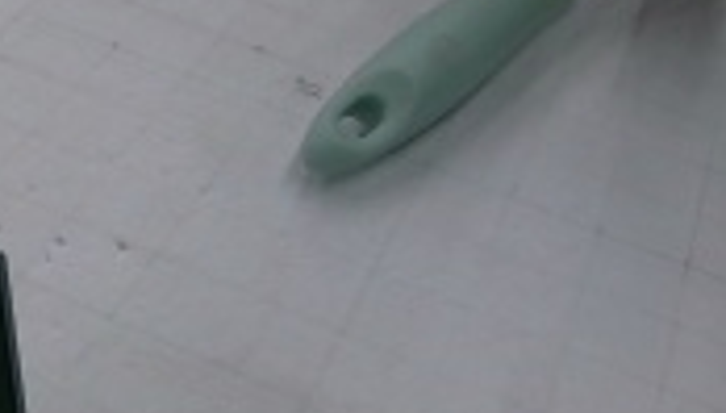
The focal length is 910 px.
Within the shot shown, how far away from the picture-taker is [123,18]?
10.48 inches

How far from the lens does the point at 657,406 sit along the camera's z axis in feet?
0.661

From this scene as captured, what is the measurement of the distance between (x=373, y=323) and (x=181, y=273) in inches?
1.80

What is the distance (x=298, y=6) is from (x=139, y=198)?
0.297ft

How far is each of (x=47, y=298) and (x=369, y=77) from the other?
0.309ft

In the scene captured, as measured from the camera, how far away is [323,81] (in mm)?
259

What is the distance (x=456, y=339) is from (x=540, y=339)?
20 mm

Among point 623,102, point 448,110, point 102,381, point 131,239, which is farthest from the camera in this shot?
point 623,102

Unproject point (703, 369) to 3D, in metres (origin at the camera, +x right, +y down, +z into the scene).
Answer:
(0.079, 0.038, 0.210)

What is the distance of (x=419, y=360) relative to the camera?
20.1cm

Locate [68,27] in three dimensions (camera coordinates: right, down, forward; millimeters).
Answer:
(-84, -51, 260)

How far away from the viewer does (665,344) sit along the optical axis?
21.3 cm

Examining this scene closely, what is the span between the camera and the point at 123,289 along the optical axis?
0.669 feet

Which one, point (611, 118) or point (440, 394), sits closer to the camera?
point (440, 394)

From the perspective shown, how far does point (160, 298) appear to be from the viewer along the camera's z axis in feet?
0.668

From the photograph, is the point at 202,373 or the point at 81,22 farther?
the point at 81,22

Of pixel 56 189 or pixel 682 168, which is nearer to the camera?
pixel 56 189

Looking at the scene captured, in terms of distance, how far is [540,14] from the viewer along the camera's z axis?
0.267m

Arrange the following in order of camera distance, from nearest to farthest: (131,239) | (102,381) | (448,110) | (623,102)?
(102,381) < (131,239) < (448,110) < (623,102)

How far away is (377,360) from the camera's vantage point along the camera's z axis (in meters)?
0.200

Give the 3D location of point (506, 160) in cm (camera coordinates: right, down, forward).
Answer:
(3.9, -1.2, 24.8)

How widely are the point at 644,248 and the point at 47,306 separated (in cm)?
14.6
